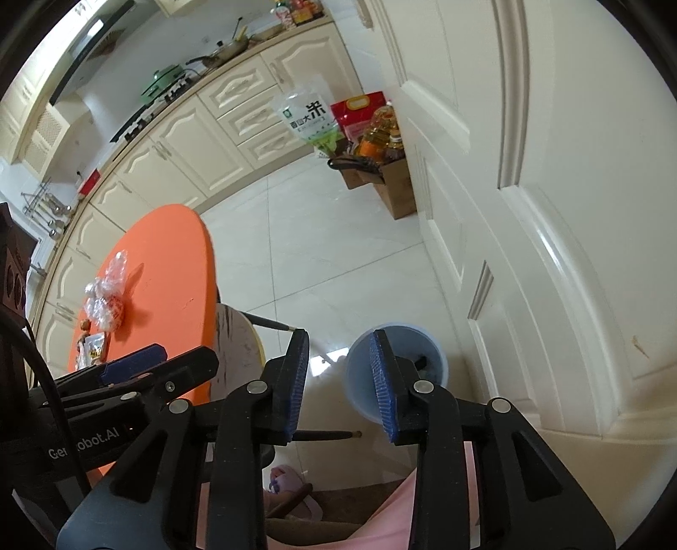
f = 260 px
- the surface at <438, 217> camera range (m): 0.615
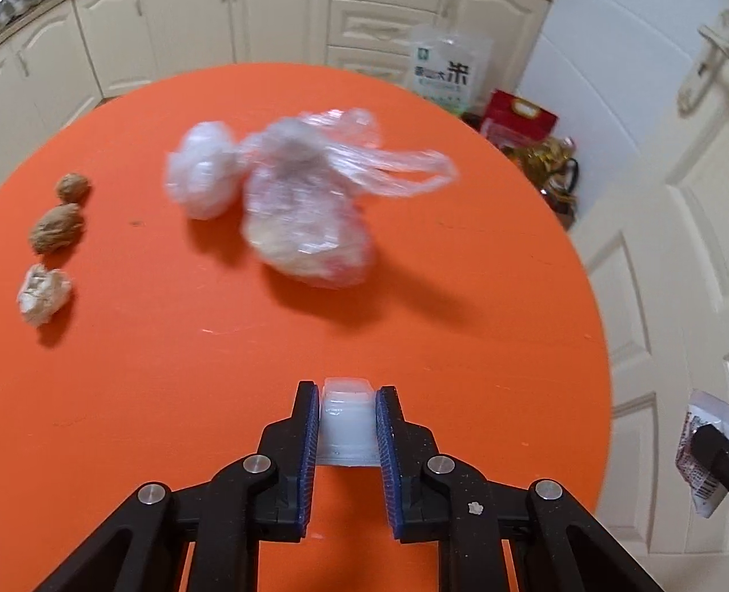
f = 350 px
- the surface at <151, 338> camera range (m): 0.181
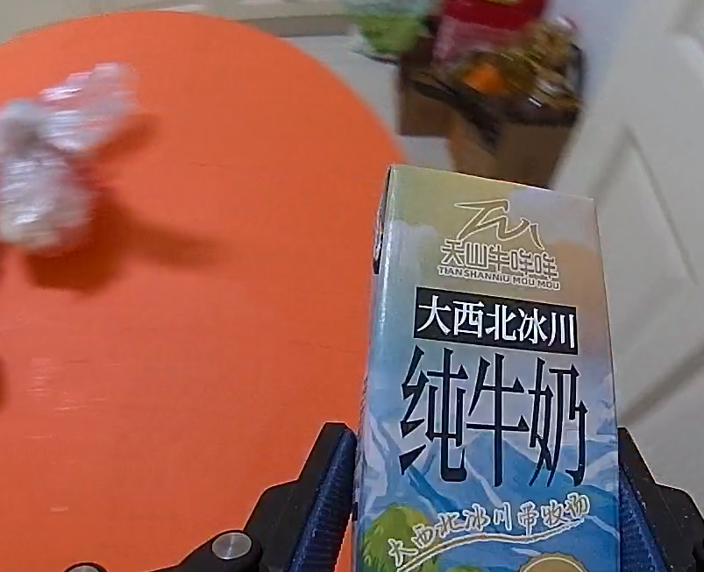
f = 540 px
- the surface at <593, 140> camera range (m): 0.747
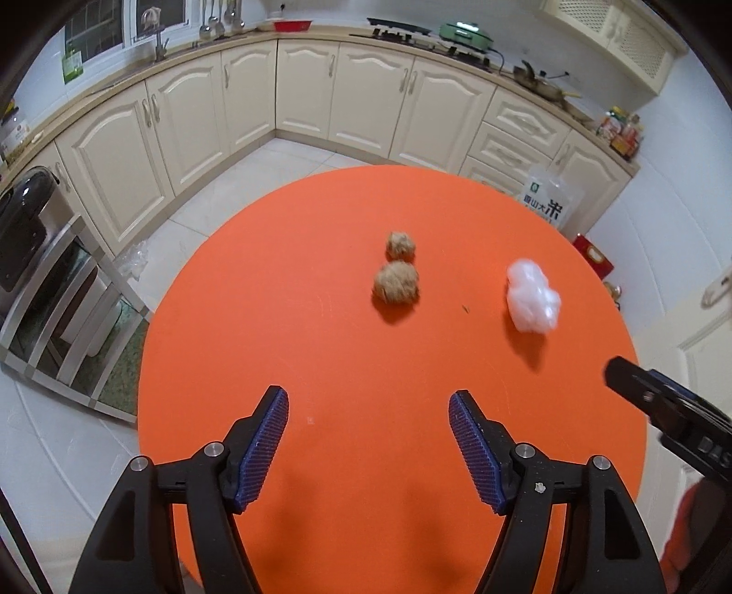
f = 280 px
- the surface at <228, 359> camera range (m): 0.222
